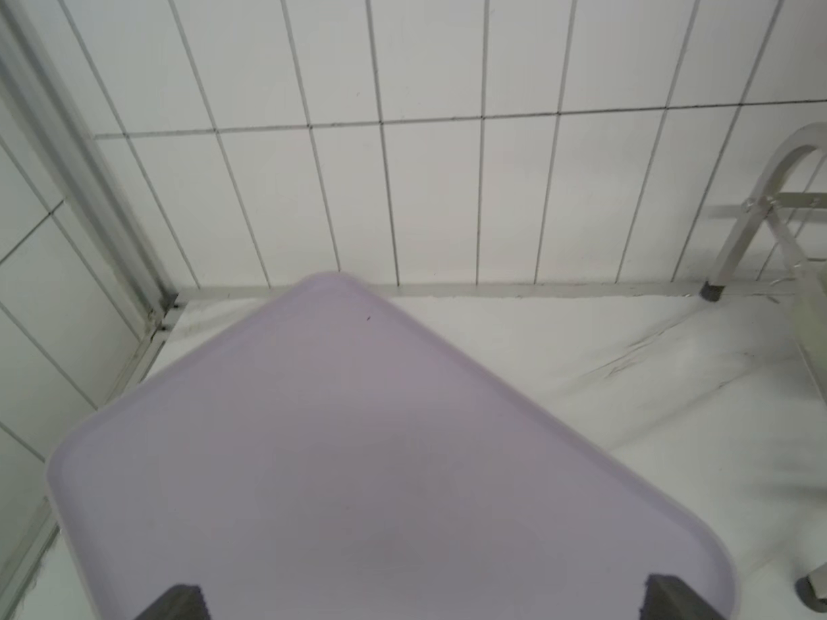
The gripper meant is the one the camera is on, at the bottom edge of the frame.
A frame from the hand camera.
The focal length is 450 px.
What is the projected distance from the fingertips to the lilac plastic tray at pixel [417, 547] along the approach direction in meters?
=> 0.122
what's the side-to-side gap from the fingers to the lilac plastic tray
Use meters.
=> right: 0.015
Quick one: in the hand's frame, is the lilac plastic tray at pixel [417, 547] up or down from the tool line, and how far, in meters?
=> down: 0.133
